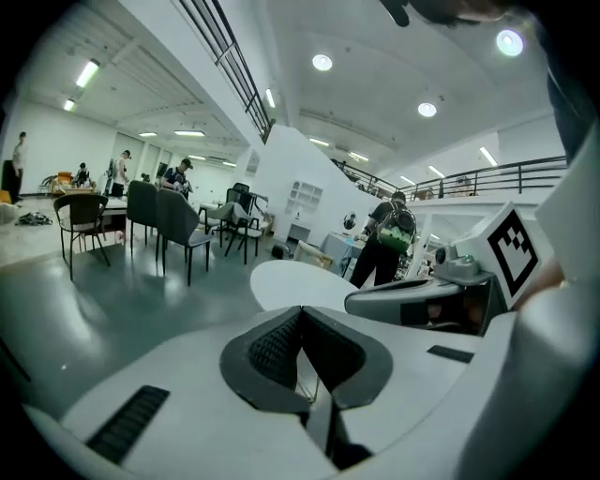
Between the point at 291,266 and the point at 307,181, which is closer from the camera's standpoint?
the point at 291,266

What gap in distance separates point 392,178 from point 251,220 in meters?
9.76

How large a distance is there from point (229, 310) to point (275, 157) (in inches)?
184.66

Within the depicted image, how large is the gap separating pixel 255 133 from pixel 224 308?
427.0 cm

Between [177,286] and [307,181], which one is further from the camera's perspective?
[307,181]

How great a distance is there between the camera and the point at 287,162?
4.38 metres

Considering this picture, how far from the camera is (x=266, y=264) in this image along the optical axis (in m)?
0.60

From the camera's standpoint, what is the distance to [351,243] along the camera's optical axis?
2.03 metres

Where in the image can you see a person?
(377, 261)

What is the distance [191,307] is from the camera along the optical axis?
0.93 metres

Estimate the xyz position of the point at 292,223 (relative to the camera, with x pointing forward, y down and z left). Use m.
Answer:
(4.244, -0.385, 0.195)

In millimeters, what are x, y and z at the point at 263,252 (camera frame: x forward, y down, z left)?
(2800, 330, 698)

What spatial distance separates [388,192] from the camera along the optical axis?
19.819 feet

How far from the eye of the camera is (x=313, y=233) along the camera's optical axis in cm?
463.8

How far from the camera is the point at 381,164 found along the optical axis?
7.73 meters

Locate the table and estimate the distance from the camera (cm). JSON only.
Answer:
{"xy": [291, 278], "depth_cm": 56.8}

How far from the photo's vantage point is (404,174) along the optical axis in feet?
23.50

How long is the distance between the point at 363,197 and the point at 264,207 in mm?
3388

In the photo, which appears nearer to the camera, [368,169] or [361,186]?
[361,186]
